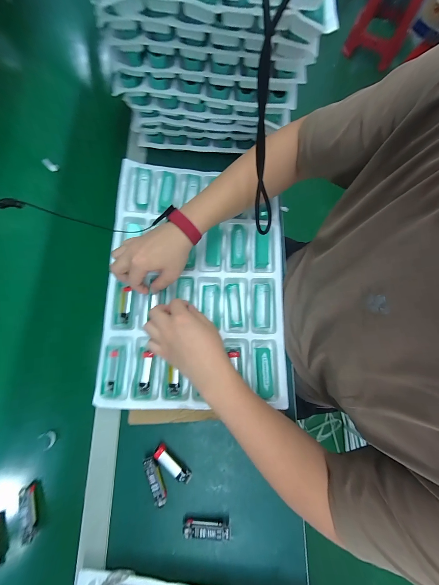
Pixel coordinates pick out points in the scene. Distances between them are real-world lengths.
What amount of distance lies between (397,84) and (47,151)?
1082 millimetres

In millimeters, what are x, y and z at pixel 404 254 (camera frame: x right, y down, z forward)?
(173, -35, 210)

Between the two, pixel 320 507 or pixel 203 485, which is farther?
pixel 203 485

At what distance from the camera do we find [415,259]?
0.201 metres

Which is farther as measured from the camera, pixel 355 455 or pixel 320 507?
pixel 355 455

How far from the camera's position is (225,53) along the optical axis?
341 millimetres

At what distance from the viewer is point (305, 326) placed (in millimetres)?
366

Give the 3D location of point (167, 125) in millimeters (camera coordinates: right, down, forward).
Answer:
(-105, -339, 455)

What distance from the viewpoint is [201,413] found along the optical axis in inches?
14.32

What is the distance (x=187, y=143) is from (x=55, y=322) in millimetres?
512

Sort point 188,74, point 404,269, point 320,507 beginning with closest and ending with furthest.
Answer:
1. point 404,269
2. point 320,507
3. point 188,74

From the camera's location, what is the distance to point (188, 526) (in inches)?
13.21

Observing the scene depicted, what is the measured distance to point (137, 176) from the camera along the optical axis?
1.520 feet

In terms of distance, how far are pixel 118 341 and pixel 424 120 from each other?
46.7cm

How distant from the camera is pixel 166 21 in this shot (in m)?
0.308

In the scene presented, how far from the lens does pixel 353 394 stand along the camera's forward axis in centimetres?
25.3

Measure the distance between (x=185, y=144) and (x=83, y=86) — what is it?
0.993 metres

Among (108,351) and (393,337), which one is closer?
(393,337)

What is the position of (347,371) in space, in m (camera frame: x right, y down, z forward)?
(0.148, 0.092, 0.260)

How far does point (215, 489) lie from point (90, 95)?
1533 millimetres

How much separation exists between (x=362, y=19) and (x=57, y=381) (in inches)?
118.58

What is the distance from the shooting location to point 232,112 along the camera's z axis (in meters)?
0.408

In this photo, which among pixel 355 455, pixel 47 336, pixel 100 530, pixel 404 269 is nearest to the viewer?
pixel 404 269
